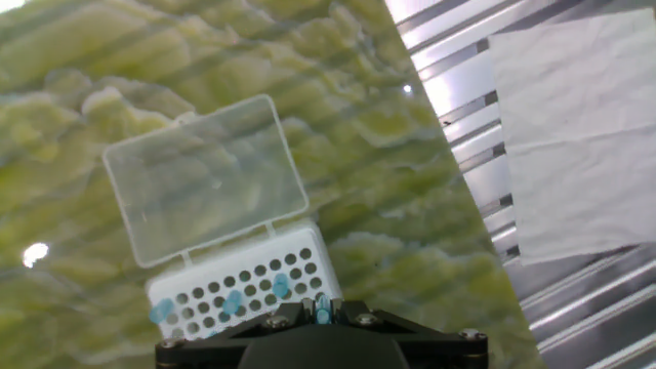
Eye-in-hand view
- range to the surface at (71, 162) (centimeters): 34.4
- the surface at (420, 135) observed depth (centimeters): 36.1
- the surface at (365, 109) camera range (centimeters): 35.6
